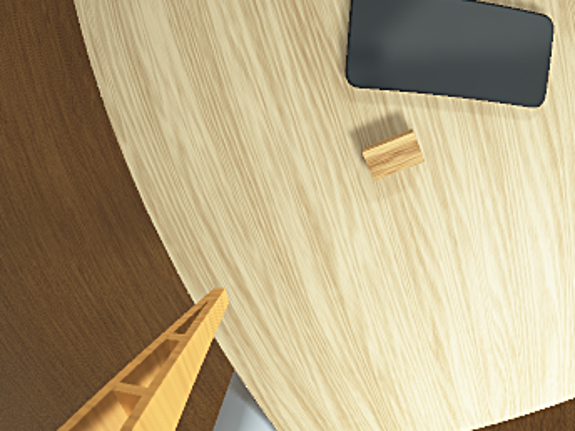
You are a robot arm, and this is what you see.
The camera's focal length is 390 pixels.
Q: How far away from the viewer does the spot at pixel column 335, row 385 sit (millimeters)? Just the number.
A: 381
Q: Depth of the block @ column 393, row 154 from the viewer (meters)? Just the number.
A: 0.266
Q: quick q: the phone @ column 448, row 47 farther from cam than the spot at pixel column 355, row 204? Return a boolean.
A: False
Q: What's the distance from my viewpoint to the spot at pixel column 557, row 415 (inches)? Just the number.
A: 58.1
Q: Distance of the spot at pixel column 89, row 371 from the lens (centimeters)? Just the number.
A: 187.3
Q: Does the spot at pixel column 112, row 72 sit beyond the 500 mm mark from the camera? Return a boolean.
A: False
